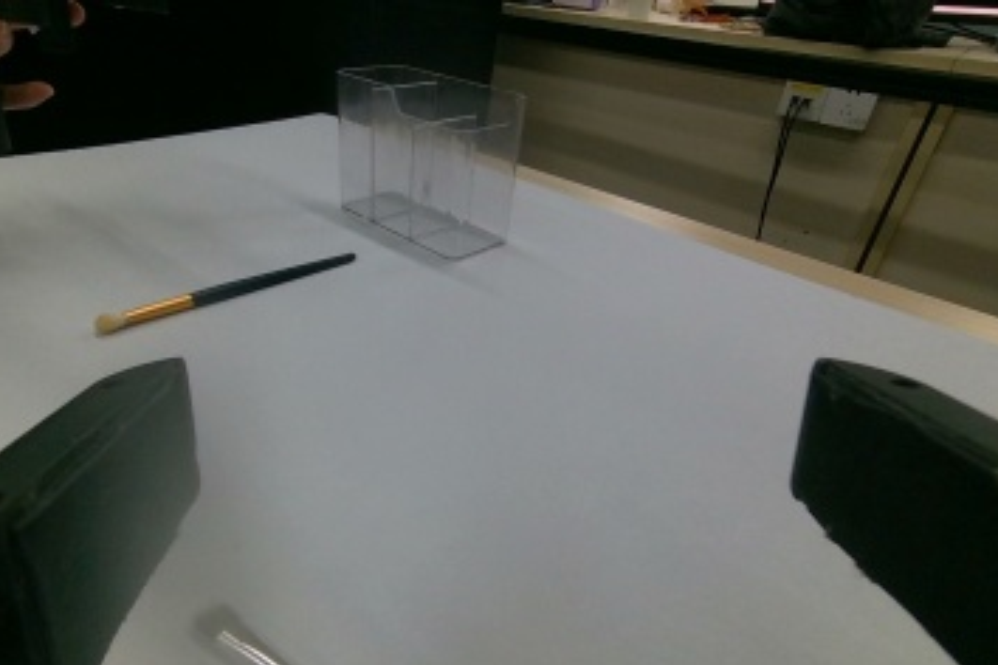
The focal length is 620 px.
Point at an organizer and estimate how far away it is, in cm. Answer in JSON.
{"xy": [429, 125], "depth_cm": 37.1}
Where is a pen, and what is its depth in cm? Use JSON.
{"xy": [111, 322], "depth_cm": 30.5}
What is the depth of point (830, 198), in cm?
133.9
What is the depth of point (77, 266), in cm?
36.9
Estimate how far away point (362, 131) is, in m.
0.421
